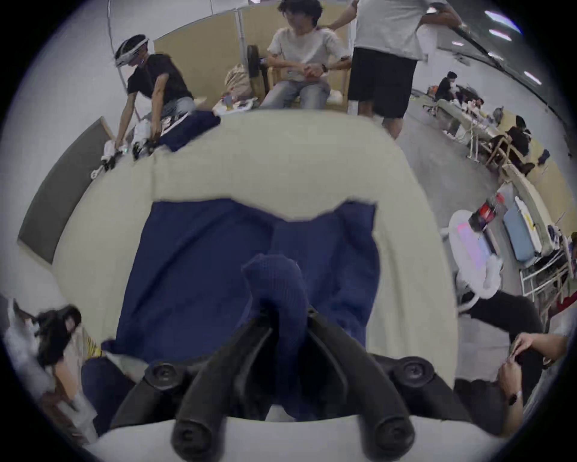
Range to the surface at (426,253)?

299 millimetres

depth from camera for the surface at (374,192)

398 millimetres

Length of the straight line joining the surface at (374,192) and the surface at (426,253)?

199 millimetres

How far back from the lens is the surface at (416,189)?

405 millimetres

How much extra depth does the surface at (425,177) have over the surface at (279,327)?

1038 millimetres

